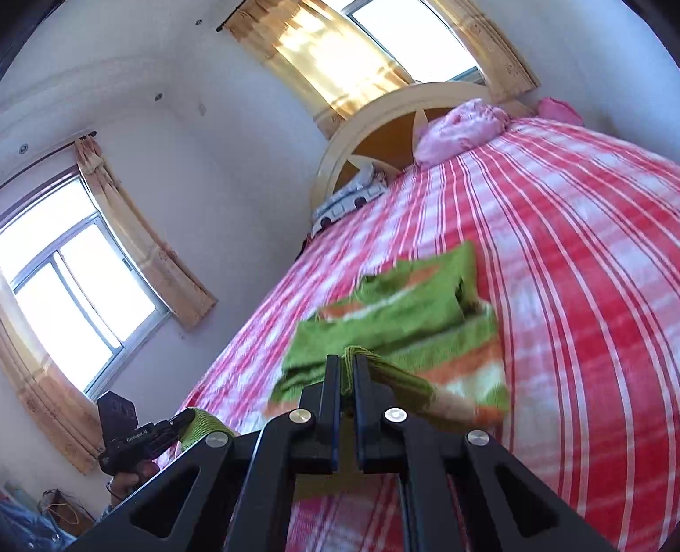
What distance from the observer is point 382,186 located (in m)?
1.561

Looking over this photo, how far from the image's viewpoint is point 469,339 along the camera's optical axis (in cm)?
27.5

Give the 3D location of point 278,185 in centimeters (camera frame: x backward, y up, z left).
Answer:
(-221.0, 79.3, 53.7)

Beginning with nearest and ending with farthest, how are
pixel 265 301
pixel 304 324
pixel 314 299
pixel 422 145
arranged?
pixel 304 324, pixel 314 299, pixel 265 301, pixel 422 145

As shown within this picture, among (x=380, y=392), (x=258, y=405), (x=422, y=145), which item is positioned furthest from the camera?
(x=422, y=145)

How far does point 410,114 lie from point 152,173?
2.028m

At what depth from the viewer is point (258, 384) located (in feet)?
1.806

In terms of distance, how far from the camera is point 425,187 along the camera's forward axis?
3.392 feet

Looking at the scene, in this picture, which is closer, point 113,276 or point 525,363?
point 525,363

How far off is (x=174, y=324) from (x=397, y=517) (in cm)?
184.1

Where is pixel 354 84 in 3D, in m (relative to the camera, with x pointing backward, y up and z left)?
(-1.522, 1.331, -0.094)

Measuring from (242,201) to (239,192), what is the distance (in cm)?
10.3

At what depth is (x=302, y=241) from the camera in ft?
7.982

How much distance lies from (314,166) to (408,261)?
5.666 ft

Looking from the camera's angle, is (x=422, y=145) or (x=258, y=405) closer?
(x=258, y=405)

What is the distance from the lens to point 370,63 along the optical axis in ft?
4.592

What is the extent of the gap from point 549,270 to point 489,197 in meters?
0.354

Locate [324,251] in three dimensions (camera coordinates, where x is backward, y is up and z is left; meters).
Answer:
(-1.207, 0.112, 0.069)

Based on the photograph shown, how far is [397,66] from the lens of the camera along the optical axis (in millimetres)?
1347

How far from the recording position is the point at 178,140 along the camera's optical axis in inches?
79.75

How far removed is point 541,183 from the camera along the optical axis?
446 mm

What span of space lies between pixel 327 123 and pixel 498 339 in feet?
6.211

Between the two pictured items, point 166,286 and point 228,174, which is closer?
point 166,286
